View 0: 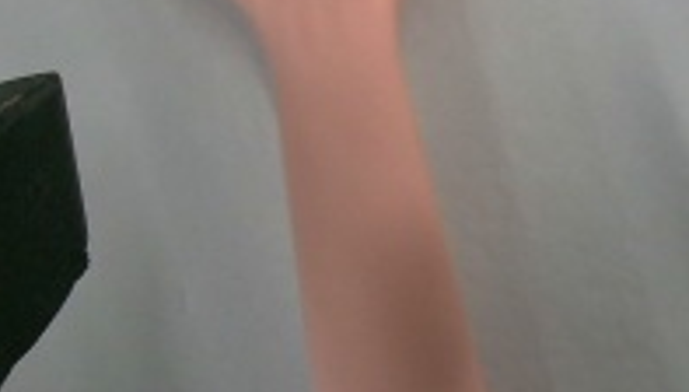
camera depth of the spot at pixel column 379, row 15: 13.4 cm
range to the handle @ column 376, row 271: 13.5 cm
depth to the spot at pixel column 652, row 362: 13.5 cm
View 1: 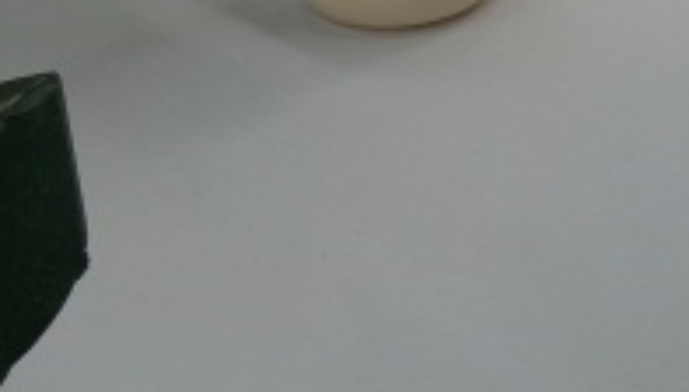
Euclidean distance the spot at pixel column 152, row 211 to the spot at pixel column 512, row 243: 12.0 cm
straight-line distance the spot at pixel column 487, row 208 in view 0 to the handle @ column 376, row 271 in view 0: 2.3 cm
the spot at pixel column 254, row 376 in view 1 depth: 20.5 cm
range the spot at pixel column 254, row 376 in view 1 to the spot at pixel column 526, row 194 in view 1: 10.2 cm
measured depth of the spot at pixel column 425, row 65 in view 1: 31.4 cm
